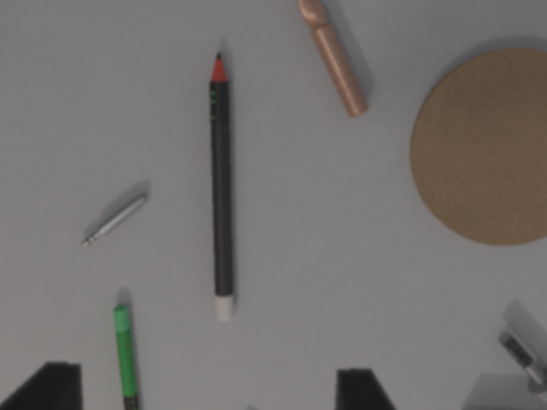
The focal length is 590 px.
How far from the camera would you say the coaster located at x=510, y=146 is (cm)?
30.5 cm

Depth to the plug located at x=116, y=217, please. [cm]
31.1 cm

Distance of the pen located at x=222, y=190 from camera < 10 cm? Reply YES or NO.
NO

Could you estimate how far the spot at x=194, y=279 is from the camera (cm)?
32.6 cm

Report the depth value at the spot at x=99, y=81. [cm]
30.3 cm

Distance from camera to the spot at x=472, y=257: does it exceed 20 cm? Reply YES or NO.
YES

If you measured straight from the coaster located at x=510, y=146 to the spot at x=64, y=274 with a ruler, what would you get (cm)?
25.0 cm

